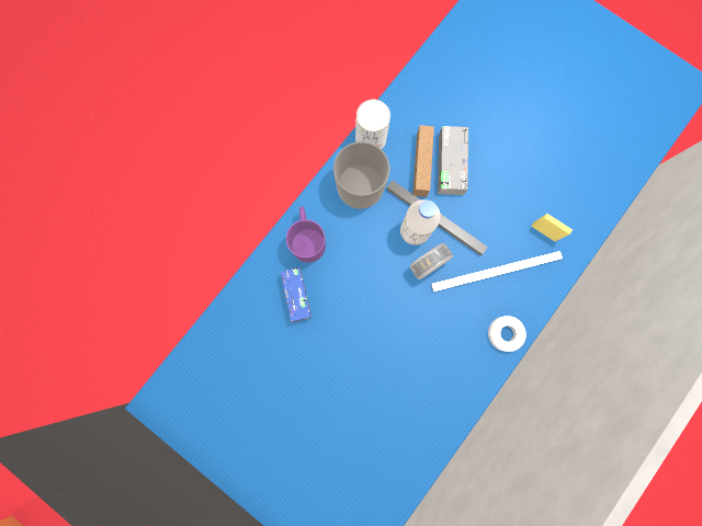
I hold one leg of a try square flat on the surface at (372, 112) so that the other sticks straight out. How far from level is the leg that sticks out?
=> 90 deg
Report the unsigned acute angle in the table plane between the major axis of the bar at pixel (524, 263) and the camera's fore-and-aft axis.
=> 74 deg
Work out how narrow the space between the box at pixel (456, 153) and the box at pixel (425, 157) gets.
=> 18 mm
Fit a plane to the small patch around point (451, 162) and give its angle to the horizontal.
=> 0 deg
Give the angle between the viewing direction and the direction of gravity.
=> 9 deg
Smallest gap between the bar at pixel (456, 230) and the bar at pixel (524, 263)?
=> 32 mm
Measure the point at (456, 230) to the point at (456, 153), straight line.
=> 159 mm
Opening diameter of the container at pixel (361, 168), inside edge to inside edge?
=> 102 mm
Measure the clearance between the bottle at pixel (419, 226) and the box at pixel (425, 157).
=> 43 mm
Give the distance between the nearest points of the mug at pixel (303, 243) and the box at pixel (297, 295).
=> 16 mm
